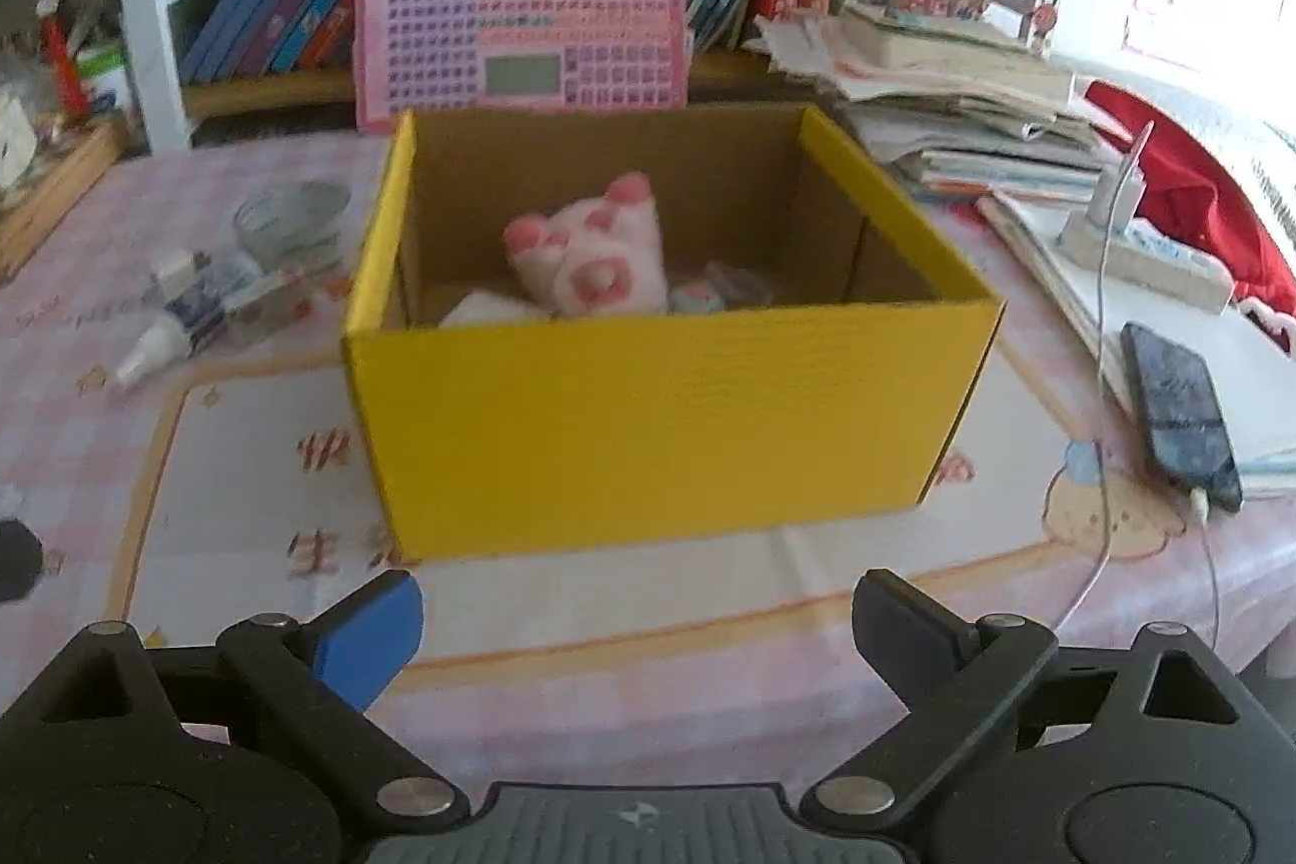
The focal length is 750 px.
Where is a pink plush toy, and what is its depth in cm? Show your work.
Location: (593, 250)
Opposite edges: (511, 267), (662, 240)
Apparent size = √((662 - 511)² + (267 - 240)²) = 153 px
Actual size ≈ 8.2 cm
Distance from the camera = focal length · actual size / apparent size = 750 · 8.2 / 153 = 40.2 cm
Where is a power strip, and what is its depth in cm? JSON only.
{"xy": [1143, 261], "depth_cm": 50.5}
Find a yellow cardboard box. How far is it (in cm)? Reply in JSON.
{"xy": [659, 416], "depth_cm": 26.7}
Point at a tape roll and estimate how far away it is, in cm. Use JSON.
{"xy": [292, 215], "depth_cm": 48.2}
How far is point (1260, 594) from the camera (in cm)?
31.3
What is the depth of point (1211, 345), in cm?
45.8
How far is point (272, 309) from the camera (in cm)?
40.4
